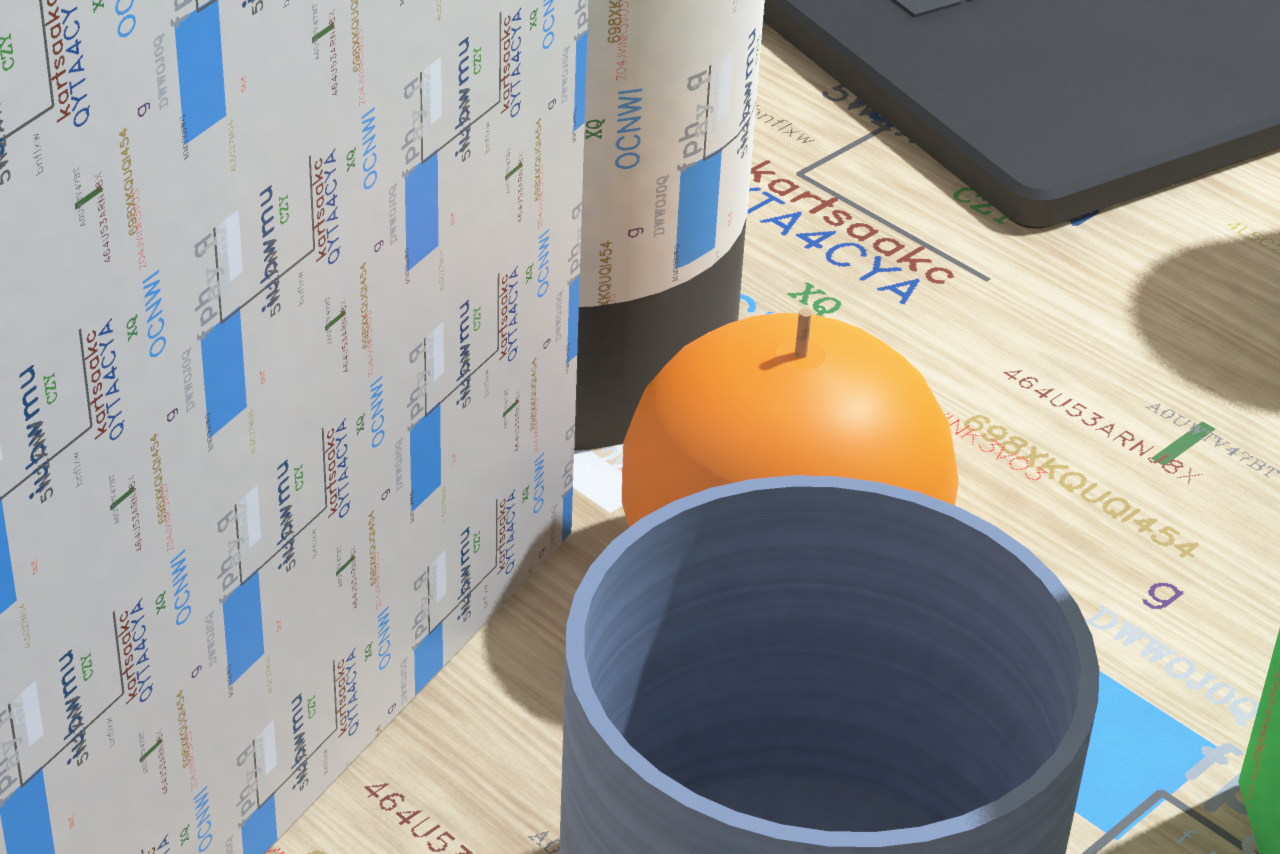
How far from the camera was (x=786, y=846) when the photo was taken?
1.264 feet

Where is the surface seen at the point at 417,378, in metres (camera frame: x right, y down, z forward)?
(-0.040, -0.009, 0.465)

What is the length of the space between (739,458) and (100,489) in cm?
14.4

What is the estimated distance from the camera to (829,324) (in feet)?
1.69

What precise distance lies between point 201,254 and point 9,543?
0.05m

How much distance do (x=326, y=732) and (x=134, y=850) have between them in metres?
0.06

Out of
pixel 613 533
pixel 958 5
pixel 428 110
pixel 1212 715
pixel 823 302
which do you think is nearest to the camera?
pixel 428 110

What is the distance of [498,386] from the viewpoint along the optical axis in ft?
1.63

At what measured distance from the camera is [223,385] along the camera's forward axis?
0.41 meters

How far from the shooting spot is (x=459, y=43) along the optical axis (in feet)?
1.43

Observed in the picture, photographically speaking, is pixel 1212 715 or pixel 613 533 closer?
pixel 1212 715

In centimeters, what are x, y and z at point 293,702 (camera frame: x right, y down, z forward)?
(-6.3, 5.0, 46.7)

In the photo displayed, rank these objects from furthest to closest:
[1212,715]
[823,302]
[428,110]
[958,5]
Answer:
[958,5]
[823,302]
[1212,715]
[428,110]

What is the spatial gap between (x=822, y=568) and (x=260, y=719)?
10.4 centimetres

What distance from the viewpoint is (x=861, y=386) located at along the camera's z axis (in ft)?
1.64

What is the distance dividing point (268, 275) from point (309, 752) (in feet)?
0.37

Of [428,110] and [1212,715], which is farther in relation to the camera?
[1212,715]

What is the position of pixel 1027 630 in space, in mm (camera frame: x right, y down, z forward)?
(67, 35, 441)

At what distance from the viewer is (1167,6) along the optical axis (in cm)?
72.2

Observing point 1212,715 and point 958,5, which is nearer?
point 1212,715

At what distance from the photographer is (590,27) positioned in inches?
20.01

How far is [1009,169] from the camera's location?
652 mm

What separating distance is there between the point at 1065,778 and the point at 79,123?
18.0 centimetres
